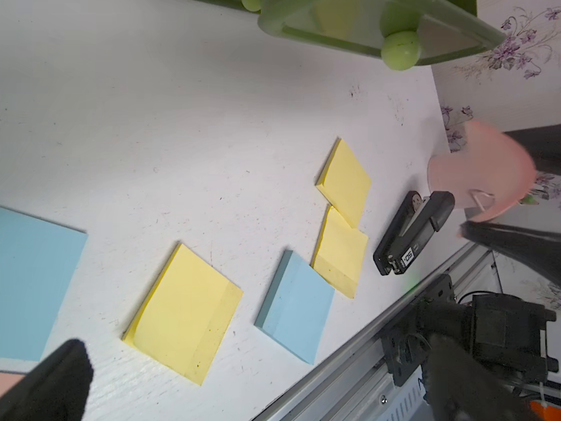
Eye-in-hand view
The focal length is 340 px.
> Tell me whether the pink sticky note at 4,378 is left or right of the end effector. Tell me briefly.
Easy: left.
> How far must the jaws travel forward to reach the level of the pink sticky note at 4,378, in centimetres? Tell me briefly.
That'd be 6.3 cm.
> How far above or below the gripper's pointing line is the pink sticky note at 4,378 in the wrist camera image, in centimetres? Tell me briefly.
Roughly 10.9 cm down.
